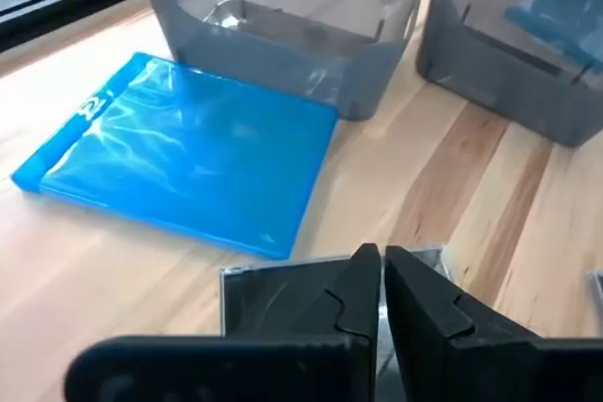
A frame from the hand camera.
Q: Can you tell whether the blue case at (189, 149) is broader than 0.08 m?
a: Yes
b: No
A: a: Yes
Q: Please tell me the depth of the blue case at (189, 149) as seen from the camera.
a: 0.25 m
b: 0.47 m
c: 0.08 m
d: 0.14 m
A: a: 0.25 m
